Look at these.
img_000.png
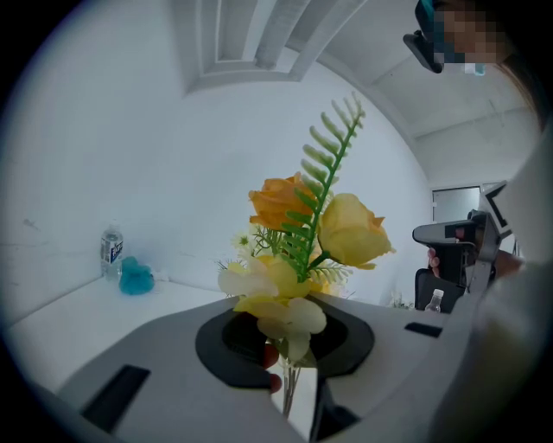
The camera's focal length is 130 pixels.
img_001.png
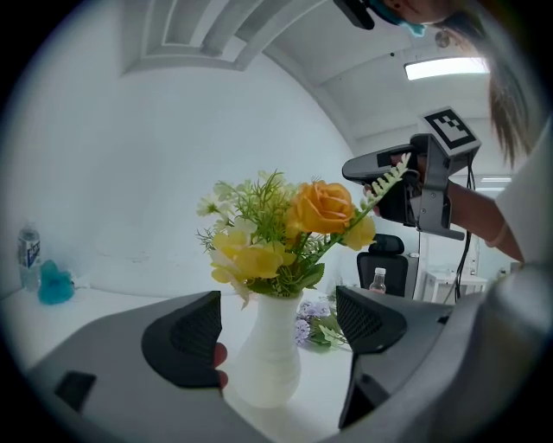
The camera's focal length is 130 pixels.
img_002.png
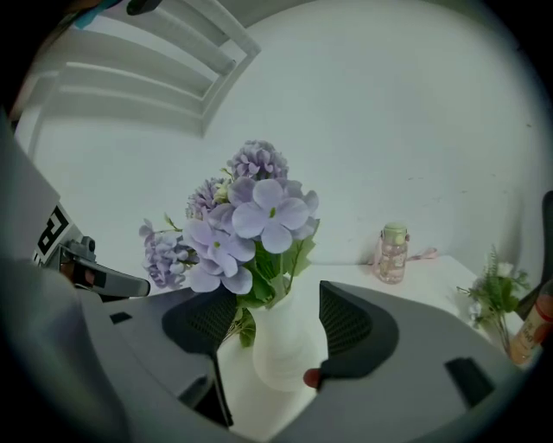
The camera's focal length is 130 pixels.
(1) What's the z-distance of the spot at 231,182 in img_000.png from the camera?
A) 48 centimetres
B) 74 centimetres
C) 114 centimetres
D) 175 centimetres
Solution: A
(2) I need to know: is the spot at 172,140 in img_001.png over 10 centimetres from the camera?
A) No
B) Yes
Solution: B
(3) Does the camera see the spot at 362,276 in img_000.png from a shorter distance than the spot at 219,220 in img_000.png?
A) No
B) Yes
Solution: A
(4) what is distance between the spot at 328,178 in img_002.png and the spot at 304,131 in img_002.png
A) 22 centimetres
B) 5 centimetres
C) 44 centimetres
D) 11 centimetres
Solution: A
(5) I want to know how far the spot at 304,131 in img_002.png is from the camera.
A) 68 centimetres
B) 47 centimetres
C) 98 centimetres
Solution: B
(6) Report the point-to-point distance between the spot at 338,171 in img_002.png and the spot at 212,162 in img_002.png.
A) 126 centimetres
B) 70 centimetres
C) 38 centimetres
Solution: B
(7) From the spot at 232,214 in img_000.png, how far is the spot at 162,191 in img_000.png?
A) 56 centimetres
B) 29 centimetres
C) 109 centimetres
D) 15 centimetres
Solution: B
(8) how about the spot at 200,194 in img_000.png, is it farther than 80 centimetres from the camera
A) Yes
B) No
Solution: B
